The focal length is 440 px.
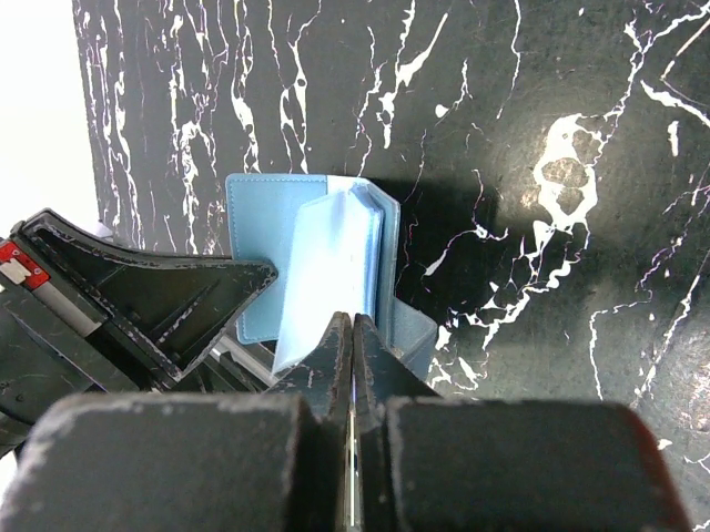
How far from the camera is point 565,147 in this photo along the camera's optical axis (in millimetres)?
165

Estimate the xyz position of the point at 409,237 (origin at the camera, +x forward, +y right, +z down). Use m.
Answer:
(0.225, 0.026, -0.017)

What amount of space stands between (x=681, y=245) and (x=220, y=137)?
291mm

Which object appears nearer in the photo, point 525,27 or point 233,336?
point 525,27

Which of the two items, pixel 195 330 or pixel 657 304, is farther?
pixel 195 330

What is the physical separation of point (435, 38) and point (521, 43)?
0.04m

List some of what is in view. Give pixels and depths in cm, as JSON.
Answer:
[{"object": "card holder", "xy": [261, 223], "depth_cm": 24.3}]

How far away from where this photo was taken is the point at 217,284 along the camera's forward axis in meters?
0.24

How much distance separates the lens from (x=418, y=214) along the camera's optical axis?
0.713ft

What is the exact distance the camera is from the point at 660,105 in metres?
0.14

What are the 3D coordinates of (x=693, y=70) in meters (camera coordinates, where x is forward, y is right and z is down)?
(0.134, 0.105, -0.063)

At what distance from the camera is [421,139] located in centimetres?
20.7

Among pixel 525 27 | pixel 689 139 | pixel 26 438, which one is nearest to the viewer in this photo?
pixel 689 139

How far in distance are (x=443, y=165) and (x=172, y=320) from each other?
15.8 centimetres

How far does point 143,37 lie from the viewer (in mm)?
367

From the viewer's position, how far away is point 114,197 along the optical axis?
0.50 meters

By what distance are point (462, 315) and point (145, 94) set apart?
350mm

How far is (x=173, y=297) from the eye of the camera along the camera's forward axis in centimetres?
22.6
